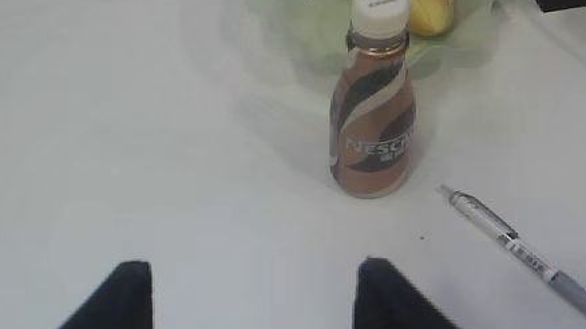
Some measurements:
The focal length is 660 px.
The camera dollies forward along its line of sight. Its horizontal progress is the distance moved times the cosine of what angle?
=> approximately 53°
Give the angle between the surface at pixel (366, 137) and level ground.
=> approximately 82°
